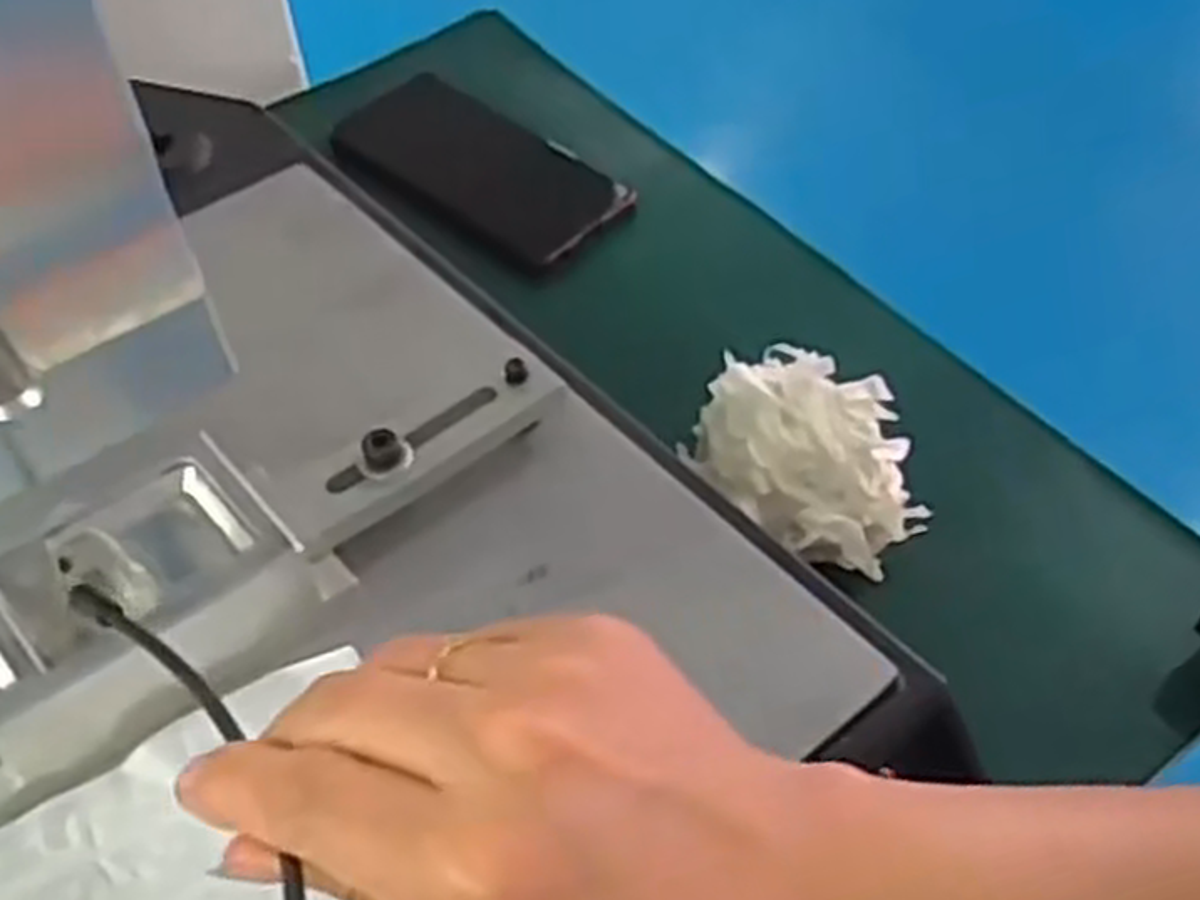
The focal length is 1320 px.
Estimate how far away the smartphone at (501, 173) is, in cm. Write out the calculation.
Opposite edges: (366, 103), (590, 238)
Physical size across the view ~ 14.3 cm
Size in pixels = sqrt((590 - 366)**2 + (238 - 103)**2) = 262 px
Distance = focal length * physical size / size in pixels = 1320 * 14.3 / 262 = 72.0 cm
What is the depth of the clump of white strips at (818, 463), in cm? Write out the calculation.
Opposite edges: (720, 371), (923, 532)
Physical size across the view ~ 10.2 cm
Size in pixels = sqrt((923 - 720)**2 + (532 - 371)**2) = 259 px
Distance = focal length * physical size / size in pixels = 1320 * 10.2 / 259 = 52.0 cm
